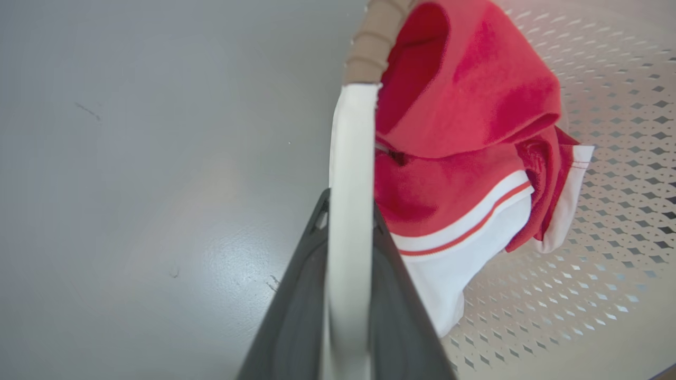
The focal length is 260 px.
Q: Using depth, how far is the spot at (74, 219) from the spot at (198, 367)?
A: 16.5 cm.
Q: Check whether the distance from the camera to the spot at (116, 36) exceeds 30 cm. Write 1 for yes and 0 for no.
A: 0
Q: i need the depth for the spot at (396, 186)
A: 11.2 cm.
Q: Are the camera and the spot at (404, 187) separated by more than 20 cm? Write 1 for yes and 0 for no.
A: 0
